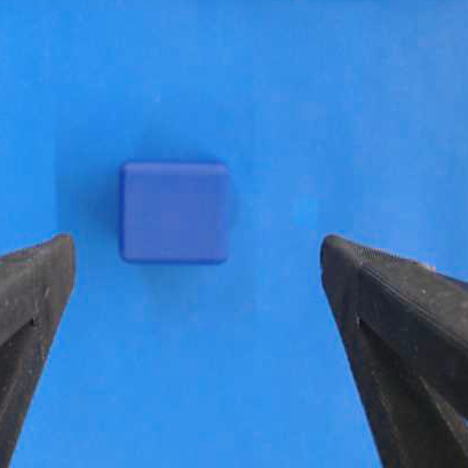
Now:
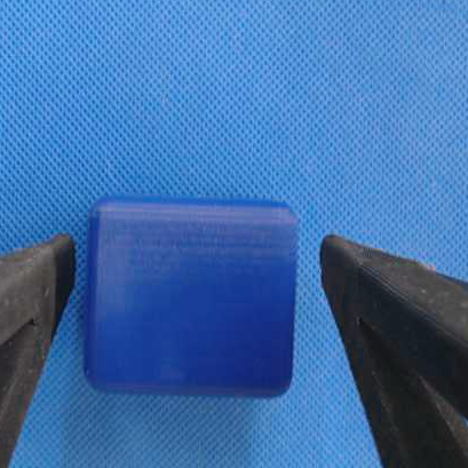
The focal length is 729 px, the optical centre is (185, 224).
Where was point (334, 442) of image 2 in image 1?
[261, 299]
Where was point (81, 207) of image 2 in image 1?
[111, 165]
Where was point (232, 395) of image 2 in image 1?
[196, 262]
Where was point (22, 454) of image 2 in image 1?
[80, 309]
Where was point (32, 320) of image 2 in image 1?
on the gripper
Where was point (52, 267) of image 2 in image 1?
on the gripper
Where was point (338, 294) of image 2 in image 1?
on the gripper
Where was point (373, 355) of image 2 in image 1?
on the gripper
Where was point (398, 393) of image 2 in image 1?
on the gripper
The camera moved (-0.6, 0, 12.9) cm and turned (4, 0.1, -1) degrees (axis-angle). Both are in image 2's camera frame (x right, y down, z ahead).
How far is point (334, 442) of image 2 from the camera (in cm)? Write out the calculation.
Same point in image 1: (261, 299)
Lens distortion: small
With the camera's turn undone = (261, 299) rotated by (-4, -0.1, 1) degrees = (259, 352)
Shift in y = 352 - 442 = -90 px
Pixels from centre = 352 - 224 = 128 px
Depth = (focal length * move down - pixels from centre * move ahead) / shift = (729 * 0 - 128 * 12.9) / (-90) = (0 - 1651.2) / (-90) = -1651.2 / (-90) = 18.3 cm
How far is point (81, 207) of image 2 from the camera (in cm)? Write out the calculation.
Same point in image 1: (111, 165)
Lens distortion: small
With the camera's turn undone = (111, 165) rotated by (-4, -0.1, 1) degrees = (111, 215)
Shift in x = 111 - 81 = 30 px
Pixels from centre = 111 - 185 = -74 px
Depth = (focal length * move right - pixels from centre * move ahead) / shift = (729 * (-0.6) - (-74) * 12.9) / 30 = (-437.4 - (-954.6)) / 30 = 517.2 / 30 = 17.2 cm
